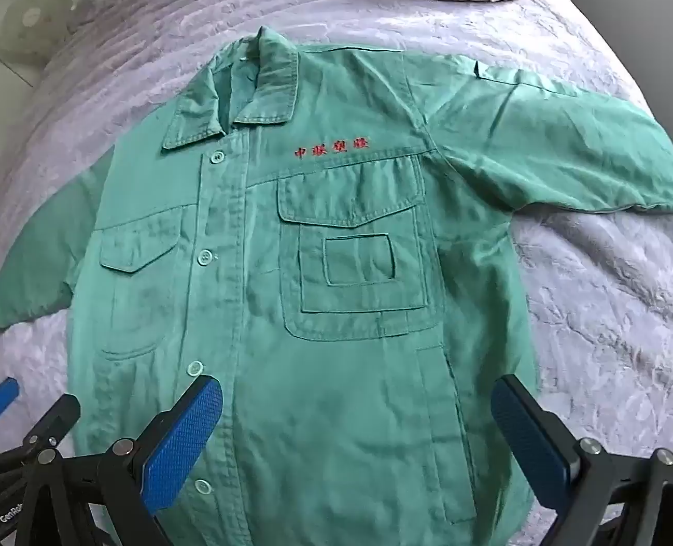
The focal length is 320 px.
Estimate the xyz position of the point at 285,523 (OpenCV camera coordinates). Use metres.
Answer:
(-0.044, 0.196, 0.193)

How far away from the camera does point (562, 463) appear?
0.05 m

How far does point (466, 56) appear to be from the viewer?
0.987 feet

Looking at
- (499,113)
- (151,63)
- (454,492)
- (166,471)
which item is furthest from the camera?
(151,63)

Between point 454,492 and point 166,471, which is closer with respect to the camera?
point 166,471

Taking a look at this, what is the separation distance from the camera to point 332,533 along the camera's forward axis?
18.5cm

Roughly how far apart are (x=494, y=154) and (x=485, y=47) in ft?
0.62

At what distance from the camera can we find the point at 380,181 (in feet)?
0.92

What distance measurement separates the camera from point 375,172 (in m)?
0.28

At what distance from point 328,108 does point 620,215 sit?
333 mm

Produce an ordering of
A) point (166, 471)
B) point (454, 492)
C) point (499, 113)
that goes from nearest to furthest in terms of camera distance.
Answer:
1. point (166, 471)
2. point (454, 492)
3. point (499, 113)

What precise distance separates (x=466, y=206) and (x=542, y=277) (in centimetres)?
9.2

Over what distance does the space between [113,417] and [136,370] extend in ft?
0.26

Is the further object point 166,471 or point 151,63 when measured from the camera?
point 151,63

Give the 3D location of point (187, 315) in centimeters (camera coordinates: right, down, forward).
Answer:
(-14.2, 3.9, 28.1)

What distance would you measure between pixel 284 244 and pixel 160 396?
18.2 cm

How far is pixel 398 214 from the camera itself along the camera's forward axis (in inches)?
10.64

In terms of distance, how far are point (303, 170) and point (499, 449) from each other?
0.29 m

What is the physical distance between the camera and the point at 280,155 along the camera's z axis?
1.017 ft

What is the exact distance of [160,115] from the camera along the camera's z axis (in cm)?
35.6

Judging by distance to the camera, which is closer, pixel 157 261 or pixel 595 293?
pixel 595 293

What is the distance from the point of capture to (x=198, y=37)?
1.387 ft

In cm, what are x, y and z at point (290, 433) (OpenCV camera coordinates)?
(-3.6, 11.8, 21.4)
